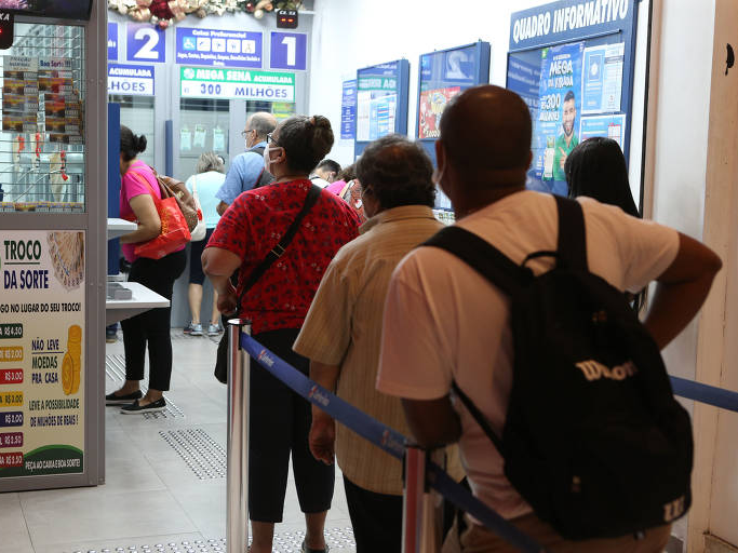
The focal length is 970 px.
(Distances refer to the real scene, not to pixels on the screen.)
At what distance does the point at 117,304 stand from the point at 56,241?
0.57m

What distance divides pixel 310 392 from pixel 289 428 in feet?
3.15

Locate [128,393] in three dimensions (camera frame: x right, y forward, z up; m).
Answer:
(-1.54, 6.19, -0.75)

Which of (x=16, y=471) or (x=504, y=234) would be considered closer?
(x=504, y=234)

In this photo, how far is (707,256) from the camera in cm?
174

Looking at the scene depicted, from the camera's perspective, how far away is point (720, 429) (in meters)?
3.71

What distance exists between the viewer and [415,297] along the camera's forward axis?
4.95 feet

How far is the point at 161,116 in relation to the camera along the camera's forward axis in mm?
9995

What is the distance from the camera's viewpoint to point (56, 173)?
169 inches

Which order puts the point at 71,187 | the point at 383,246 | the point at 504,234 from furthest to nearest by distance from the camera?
the point at 71,187
the point at 383,246
the point at 504,234

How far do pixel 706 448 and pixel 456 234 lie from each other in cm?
258

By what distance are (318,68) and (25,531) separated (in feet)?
22.9

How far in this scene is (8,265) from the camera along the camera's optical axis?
13.8 feet

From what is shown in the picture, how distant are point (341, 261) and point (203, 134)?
312 inches

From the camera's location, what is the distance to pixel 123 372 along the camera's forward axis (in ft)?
23.5

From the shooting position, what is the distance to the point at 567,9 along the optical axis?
5003 mm

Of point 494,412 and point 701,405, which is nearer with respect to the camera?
point 494,412

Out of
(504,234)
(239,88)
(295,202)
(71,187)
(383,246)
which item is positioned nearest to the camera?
(504,234)

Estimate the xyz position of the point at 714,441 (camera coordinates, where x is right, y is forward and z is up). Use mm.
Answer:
(1331, 3726, -634)

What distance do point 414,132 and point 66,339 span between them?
367cm

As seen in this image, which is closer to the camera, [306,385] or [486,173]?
[486,173]

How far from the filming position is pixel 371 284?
2.43 metres

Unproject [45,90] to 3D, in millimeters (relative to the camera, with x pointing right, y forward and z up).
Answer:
(-1413, 4249, 815)
